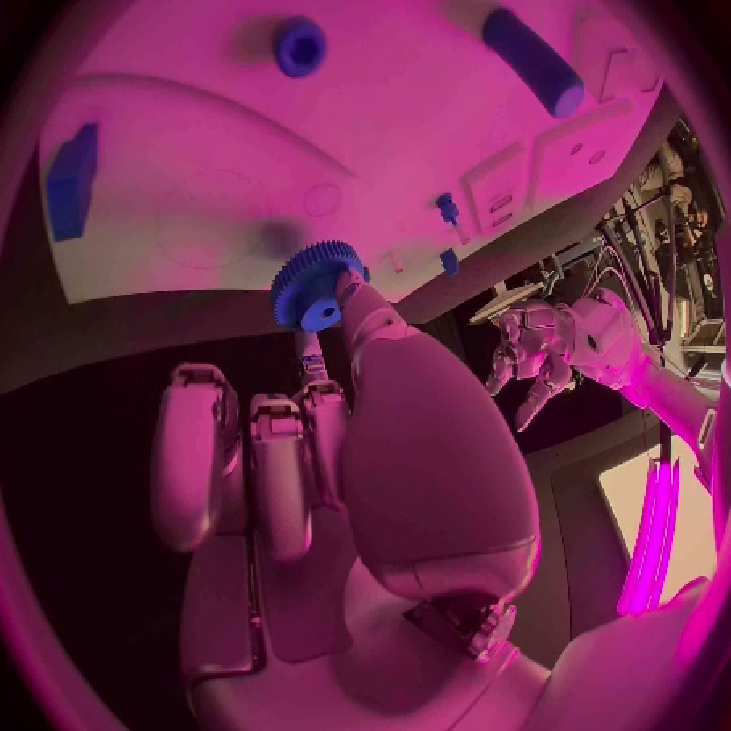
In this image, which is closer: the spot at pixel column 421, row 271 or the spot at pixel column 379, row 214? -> spot at pixel column 379, row 214
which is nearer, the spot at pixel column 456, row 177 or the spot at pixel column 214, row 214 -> spot at pixel column 214, row 214
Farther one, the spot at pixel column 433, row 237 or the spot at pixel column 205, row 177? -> spot at pixel column 433, row 237
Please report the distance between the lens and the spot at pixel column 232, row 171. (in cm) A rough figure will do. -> 7
